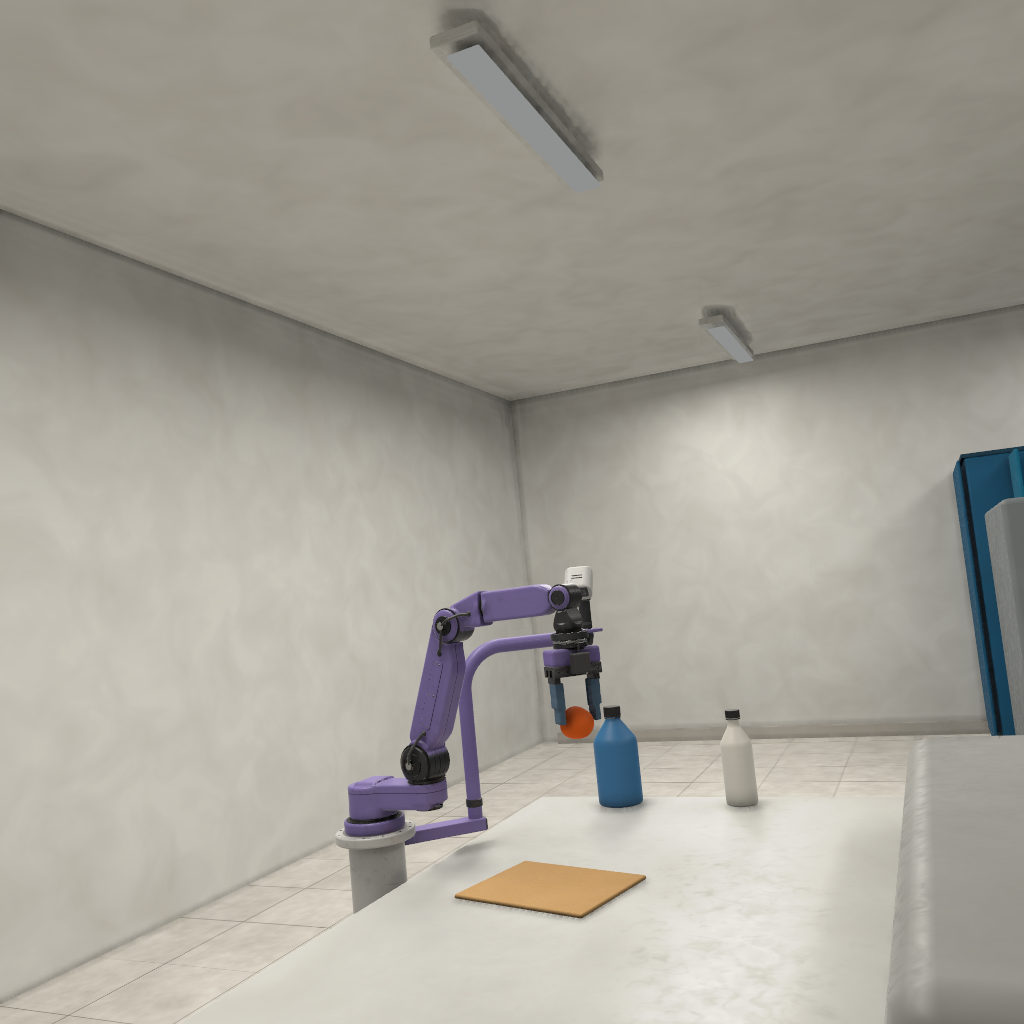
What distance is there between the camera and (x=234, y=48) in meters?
3.17

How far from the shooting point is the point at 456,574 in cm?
777.8

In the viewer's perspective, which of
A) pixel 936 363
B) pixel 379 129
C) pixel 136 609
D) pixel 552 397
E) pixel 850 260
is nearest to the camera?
pixel 379 129

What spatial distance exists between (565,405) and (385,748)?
3998 mm

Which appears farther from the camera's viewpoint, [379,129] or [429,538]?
[429,538]

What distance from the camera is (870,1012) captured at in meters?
1.11

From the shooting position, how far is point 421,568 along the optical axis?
7253mm

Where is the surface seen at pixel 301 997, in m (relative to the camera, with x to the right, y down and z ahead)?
(-0.299, 0.690, 1.310)

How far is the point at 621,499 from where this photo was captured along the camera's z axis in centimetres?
877.5

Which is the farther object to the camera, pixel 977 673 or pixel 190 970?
pixel 977 673

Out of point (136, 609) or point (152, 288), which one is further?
point (152, 288)

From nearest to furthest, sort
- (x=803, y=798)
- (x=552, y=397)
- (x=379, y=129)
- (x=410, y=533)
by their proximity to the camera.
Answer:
(x=803, y=798) → (x=379, y=129) → (x=410, y=533) → (x=552, y=397)

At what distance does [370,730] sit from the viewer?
633.8 cm

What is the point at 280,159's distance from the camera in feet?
13.03

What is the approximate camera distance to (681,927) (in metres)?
1.44

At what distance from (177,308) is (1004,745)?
15.371 ft

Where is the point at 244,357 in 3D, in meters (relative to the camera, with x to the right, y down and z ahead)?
(-1.629, -0.941, 5.608)

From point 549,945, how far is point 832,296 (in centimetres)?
623.0

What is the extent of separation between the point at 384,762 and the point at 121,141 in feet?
14.11

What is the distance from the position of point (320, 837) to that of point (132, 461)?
102.15 inches

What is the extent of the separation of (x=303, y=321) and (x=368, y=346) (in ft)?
2.62

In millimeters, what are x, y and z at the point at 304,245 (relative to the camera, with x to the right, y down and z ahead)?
(-1107, -1422, 4915)

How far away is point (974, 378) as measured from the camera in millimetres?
7582
